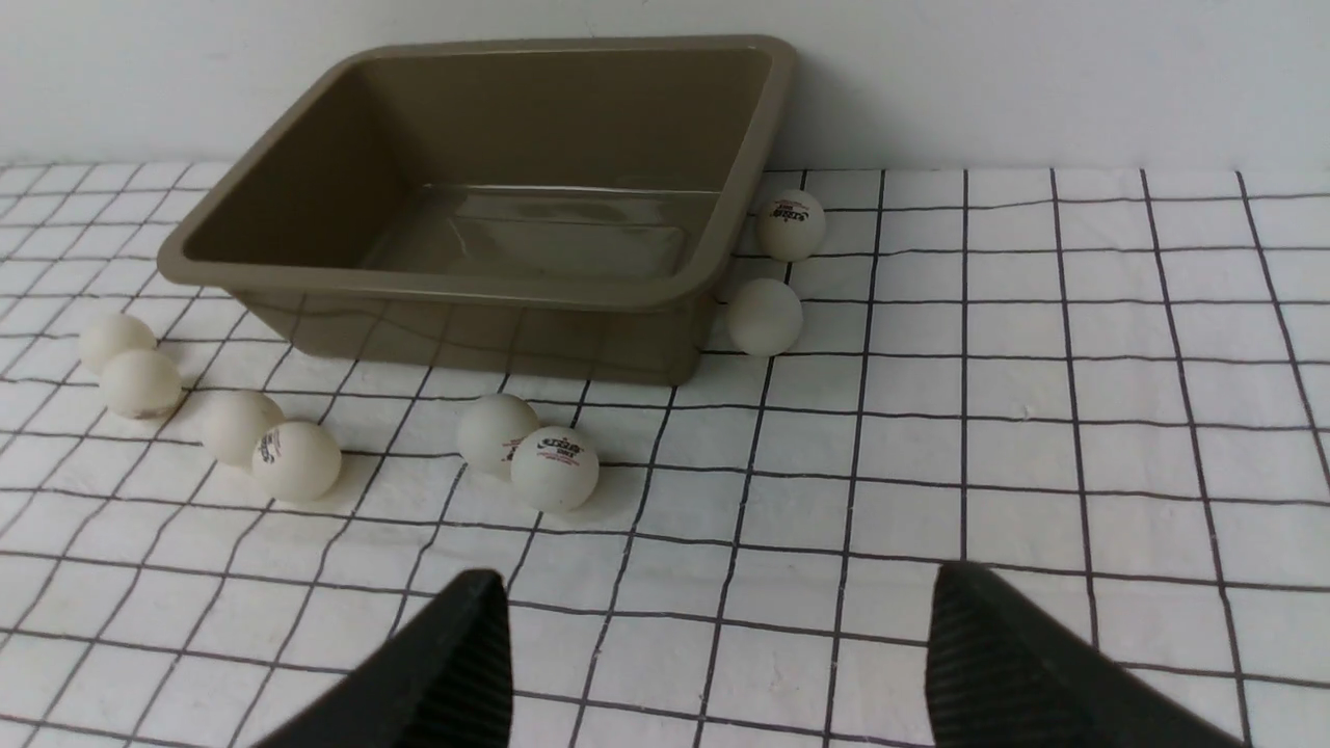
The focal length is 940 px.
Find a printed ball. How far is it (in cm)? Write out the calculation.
Location: (556, 463)
Opposite edges: (511, 469), (599, 469)
Size in the image = 599 - 511 = 88 px
Actual size ≈ 3.9 cm
Depth = focal length · actual size / size in the image = 940 · 3.9 / 88 = 41.7 cm
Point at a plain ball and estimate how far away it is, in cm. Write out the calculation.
Location: (764, 315)
Opposite edges: (764, 278), (764, 355)
Size in the image = 355 - 278 = 77 px
Actual size ≈ 3.9 cm
Depth = focal length · actual size / size in the image = 940 · 3.9 / 77 = 47.6 cm
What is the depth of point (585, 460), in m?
0.425
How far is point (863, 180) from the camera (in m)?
0.579
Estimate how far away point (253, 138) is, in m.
0.709
